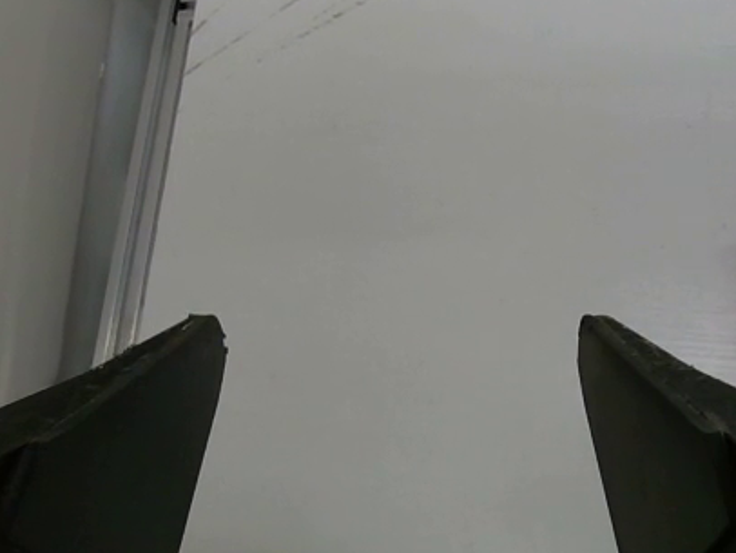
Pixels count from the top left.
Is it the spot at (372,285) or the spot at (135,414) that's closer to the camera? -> the spot at (135,414)
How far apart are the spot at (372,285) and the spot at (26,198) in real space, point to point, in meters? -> 0.273 meters
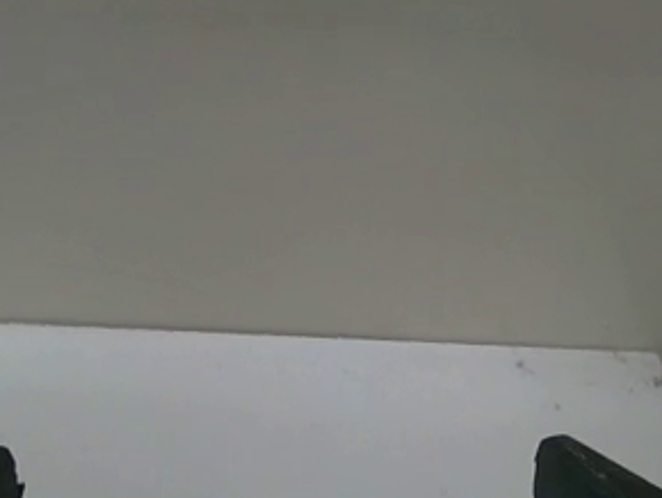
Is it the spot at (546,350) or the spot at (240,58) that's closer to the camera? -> the spot at (240,58)
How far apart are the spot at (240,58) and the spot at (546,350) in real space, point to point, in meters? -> 0.317 meters
